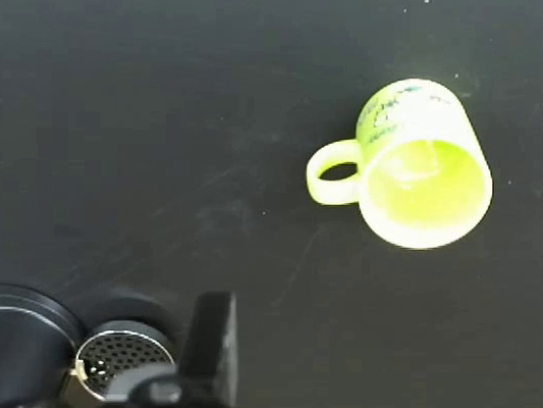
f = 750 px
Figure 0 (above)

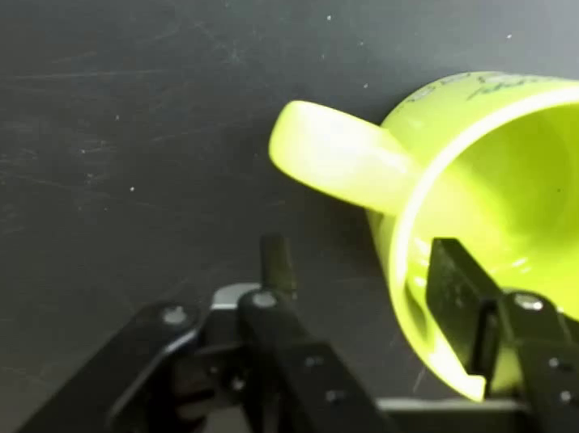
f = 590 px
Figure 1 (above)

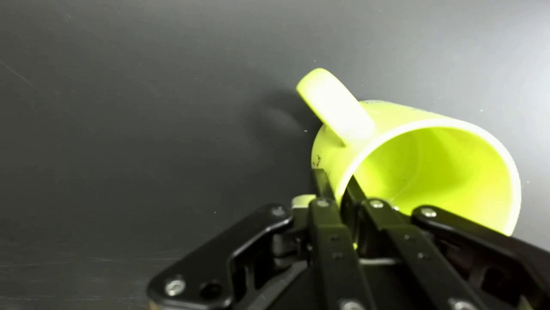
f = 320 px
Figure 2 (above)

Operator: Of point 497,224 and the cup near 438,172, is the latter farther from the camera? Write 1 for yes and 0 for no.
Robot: 1
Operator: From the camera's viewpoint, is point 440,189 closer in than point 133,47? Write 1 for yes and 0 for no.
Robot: 1
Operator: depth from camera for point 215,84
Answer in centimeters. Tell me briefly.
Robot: About 23.4 cm.
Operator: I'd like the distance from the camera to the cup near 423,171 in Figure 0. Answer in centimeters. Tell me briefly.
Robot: Looks like 56.5 cm.
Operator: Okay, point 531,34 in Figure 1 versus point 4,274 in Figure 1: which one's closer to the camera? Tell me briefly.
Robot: Looks like point 531,34 in Figure 1.
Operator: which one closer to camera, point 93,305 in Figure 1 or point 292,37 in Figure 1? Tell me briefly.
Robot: Looks like point 292,37 in Figure 1.
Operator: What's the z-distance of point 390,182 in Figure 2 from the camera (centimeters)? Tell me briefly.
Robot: Roughly 23.7 cm.
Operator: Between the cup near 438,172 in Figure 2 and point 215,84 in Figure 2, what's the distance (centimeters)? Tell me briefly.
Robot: Best guess: 16.5 cm.
